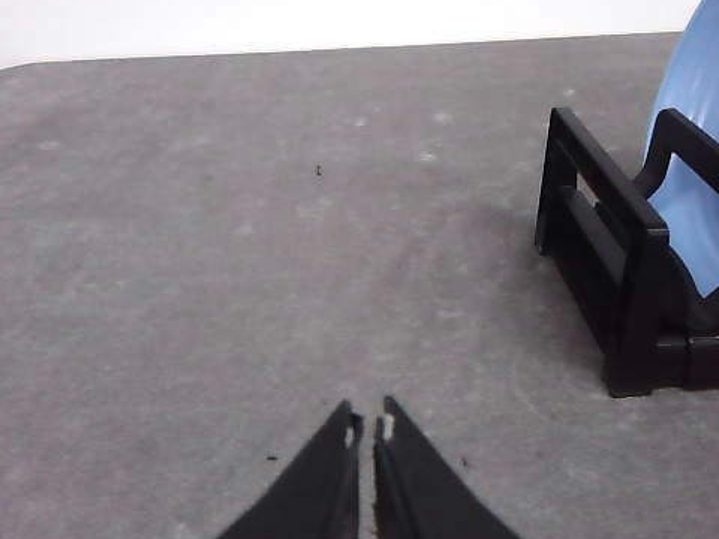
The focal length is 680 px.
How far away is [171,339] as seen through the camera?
0.325 m

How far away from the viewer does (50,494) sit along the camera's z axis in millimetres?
254

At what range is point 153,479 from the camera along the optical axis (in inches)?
10.14

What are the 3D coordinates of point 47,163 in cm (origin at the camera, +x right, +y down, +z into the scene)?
(-22.6, -7.7, 49.6)

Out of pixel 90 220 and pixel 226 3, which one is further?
pixel 226 3

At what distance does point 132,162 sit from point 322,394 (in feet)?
0.926

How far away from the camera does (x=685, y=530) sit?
0.228 metres

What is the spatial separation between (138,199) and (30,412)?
186 millimetres

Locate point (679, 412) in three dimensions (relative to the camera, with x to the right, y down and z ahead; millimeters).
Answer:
(127, 57, 271)

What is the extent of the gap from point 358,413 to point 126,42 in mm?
674

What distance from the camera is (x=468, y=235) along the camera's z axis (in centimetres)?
38.7

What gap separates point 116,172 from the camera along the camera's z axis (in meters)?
0.478

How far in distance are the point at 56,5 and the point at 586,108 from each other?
20.31 inches

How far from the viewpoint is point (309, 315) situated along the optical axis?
33.4 cm

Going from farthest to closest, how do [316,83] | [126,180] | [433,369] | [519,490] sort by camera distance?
[316,83]
[126,180]
[433,369]
[519,490]

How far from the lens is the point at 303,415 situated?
0.916 feet

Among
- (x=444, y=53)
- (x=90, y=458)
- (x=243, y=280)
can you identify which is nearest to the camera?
(x=90, y=458)

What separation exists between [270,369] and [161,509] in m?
0.078

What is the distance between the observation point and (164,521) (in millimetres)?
242

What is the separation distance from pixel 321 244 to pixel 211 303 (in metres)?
0.074

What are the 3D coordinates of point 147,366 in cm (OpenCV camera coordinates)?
(-9.5, 4.4, 30.9)

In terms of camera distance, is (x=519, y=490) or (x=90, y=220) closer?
(x=519, y=490)

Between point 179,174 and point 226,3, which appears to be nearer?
point 179,174
